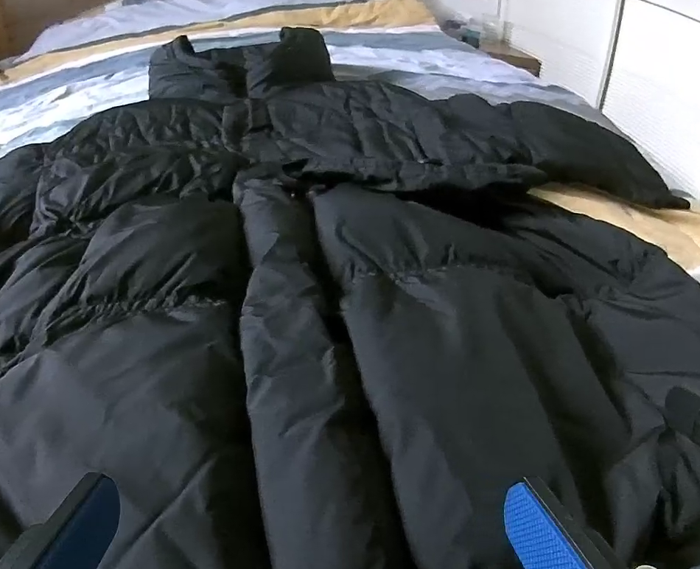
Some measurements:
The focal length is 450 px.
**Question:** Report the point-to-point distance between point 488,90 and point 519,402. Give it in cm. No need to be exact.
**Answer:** 78

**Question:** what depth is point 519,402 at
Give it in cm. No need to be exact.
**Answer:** 17

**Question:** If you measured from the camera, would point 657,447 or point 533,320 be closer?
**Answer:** point 657,447

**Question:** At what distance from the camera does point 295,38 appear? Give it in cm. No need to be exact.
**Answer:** 65

